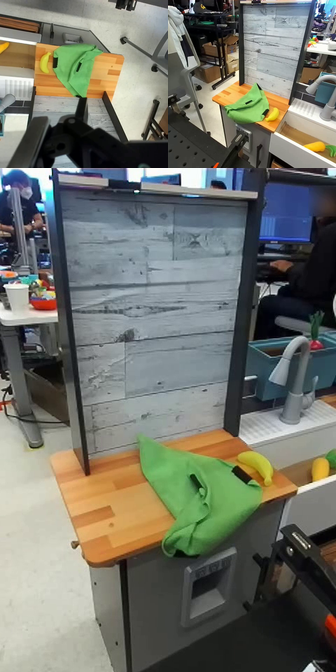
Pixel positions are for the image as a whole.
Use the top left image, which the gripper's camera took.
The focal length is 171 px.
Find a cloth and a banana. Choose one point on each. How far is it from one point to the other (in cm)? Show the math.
Cloth: pixel (75, 65), depth ~ 70.5 cm
Banana: pixel (45, 63), depth ~ 70.6 cm
Offset across the image ~ 12.6 cm
Depth offset = 70.6 - 70.5 = 0.1 cm
Total distance = sqrt(offset across the image**2 + depth offset**2) = sqrt(12.6**2 + 0.1**2) = 12.6 cm
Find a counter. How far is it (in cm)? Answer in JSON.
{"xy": [106, 79], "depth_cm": 79.9}
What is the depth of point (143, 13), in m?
1.28
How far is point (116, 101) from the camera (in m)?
1.56
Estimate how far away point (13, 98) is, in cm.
68.4
